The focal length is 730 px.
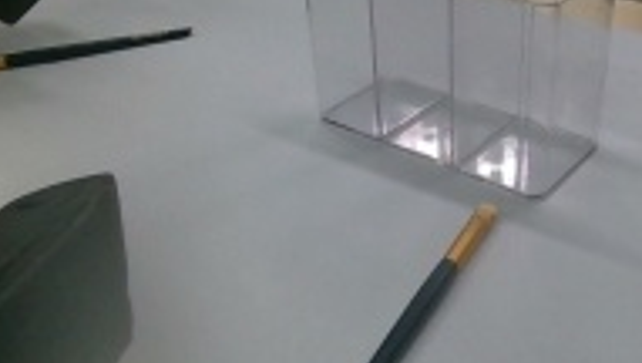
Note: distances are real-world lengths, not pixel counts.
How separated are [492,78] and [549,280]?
7.9 cm

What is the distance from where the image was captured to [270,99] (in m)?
0.391

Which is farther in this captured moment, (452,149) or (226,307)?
(452,149)

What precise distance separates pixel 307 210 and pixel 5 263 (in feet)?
0.771

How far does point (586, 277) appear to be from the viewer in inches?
9.89

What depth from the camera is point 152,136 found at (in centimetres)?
37.1

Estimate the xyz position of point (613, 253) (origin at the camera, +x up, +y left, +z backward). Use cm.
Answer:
(-2.7, -10.8, -26.1)

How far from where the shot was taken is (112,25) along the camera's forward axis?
0.499m

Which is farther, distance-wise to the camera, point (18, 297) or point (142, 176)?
point (142, 176)

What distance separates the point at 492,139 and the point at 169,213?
0.448ft

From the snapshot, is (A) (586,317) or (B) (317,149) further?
(B) (317,149)

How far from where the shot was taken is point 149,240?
300 millimetres

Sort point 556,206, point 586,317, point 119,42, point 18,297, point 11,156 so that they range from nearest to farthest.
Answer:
point 18,297
point 586,317
point 556,206
point 11,156
point 119,42

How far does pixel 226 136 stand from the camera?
364 millimetres

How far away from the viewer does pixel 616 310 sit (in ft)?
0.776

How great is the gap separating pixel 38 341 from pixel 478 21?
22.3 cm

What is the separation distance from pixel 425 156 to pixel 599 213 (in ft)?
0.266

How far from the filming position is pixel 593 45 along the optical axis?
0.277 m

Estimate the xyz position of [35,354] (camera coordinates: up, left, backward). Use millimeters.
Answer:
(-16, 27, -74)

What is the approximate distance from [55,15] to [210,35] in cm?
12.4

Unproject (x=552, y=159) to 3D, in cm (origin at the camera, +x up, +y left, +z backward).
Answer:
(0.9, -9.4, -28.5)

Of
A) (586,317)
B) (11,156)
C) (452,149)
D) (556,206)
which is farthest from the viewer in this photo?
(11,156)

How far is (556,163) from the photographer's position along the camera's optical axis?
0.952ft
